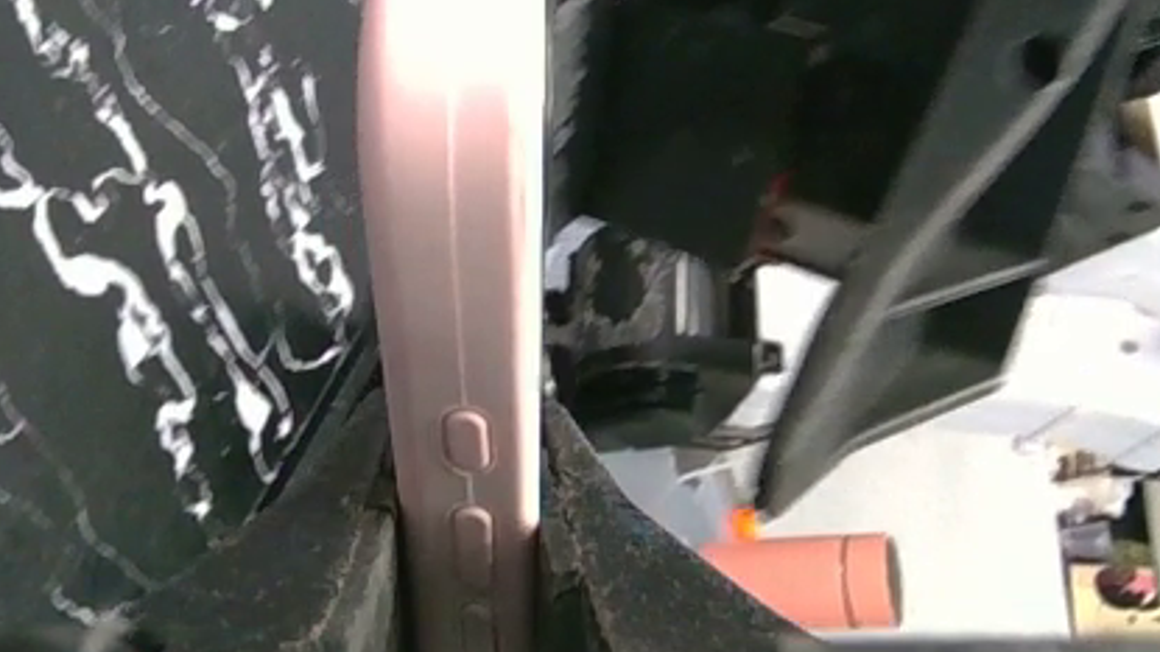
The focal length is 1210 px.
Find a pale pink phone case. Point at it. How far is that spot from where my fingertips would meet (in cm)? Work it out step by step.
Where the fingertips would meet: at (467, 419), depth ≈ 14.9 cm
Pale pink phone case: at (454, 18), depth ≈ 7.8 cm
Forward = object depth - fingertip depth = 7.8 - 14.9 = -7.1 cm
Right of the fingertips ≈ 0.0 cm
Down from the fingertips ≈ -3.4 cm
Straight-line distance = √(forward² + right² + down²) = √((-7.1)² + 0.0² + (-3.4)²) = 7.9 cm
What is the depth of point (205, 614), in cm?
8.0
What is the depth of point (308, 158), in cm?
49.1
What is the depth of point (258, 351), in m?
0.439
